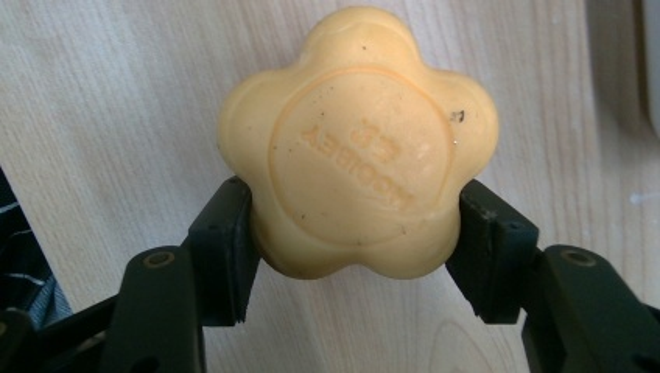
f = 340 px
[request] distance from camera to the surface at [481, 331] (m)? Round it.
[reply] Its depth is about 0.13 meters.
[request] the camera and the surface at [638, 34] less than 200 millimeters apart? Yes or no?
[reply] yes
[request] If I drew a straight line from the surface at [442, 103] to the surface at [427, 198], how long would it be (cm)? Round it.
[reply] ~2 centimeters
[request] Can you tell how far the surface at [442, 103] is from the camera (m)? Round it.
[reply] I'd estimate 0.07 meters.
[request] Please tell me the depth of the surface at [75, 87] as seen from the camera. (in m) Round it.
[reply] That's 0.11 meters.
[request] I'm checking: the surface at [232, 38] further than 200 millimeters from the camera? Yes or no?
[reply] no
